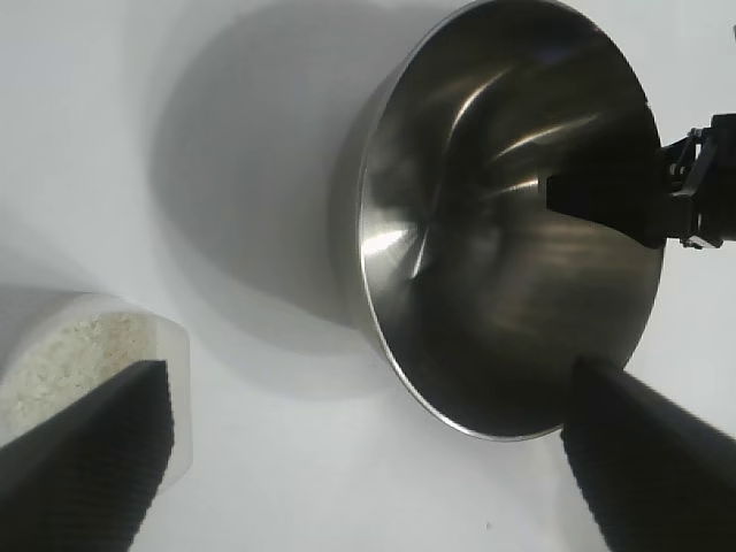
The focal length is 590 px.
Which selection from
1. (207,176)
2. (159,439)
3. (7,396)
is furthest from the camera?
(207,176)

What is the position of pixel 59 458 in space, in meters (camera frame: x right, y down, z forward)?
(-0.044, 0.027, 0.083)

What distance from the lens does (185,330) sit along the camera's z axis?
307mm

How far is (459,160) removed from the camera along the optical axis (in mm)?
349

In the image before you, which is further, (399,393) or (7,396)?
(399,393)

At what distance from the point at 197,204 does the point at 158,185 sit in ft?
0.069

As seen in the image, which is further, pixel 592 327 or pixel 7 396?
pixel 592 327

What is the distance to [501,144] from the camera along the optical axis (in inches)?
13.41

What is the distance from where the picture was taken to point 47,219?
272 mm

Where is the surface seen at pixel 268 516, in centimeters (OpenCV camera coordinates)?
(-6.0, 14.5, 33.8)

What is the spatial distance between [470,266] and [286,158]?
4.94 inches

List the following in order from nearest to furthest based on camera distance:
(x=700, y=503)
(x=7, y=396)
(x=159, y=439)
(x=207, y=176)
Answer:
1. (x=700, y=503)
2. (x=159, y=439)
3. (x=7, y=396)
4. (x=207, y=176)

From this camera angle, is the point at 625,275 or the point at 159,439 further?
the point at 625,275

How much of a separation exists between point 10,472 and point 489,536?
399mm

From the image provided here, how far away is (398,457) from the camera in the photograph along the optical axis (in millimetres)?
377

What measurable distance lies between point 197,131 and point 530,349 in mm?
212

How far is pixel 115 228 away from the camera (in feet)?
0.942

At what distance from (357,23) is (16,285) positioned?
231 millimetres

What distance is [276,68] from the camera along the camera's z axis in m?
0.329

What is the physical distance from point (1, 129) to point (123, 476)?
22.4cm

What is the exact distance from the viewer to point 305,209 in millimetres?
341

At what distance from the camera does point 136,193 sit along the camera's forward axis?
0.291 metres

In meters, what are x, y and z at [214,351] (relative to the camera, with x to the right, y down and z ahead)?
(-0.085, 0.048, 0.317)
